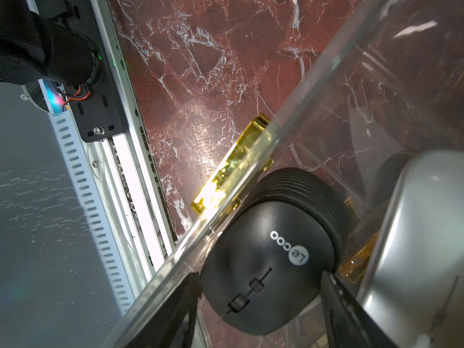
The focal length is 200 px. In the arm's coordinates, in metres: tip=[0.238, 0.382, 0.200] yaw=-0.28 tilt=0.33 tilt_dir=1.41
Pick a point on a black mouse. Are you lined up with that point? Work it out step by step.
Black mouse: pixel (283, 239)
Spot straight below the gripper: (259, 280)
Error right in the image: about 0.011 m
Error up in the image: about 0.022 m
Image right, in the arm's axes = (cos(yaw), sin(yaw)) = (cos(-0.28), sin(-0.28)) = (0.961, -0.276)
Image up, in the arm's axes = (-sin(yaw), cos(yaw)) = (0.276, 0.961)
Move = error right * image right + error up * image up = 0.011 * (0.961, -0.276) + 0.022 * (0.276, 0.961) = (0.017, 0.018) m
New position = tip + move = (0.238, 0.382) + (0.017, 0.018) = (0.255, 0.400) m
Distance to move = sqrt(0.017^2 + 0.018^2) = 0.025 m
Lined up (within 0.02 m)? 0.025 >= 0.02, so no
